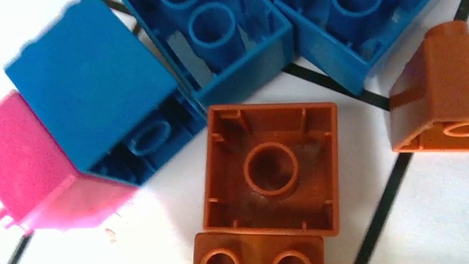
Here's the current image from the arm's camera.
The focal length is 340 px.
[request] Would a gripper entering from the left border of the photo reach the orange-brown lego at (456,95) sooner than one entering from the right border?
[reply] no
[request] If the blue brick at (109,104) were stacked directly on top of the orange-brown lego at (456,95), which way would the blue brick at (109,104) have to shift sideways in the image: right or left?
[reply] right
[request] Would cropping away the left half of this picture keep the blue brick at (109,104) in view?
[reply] no
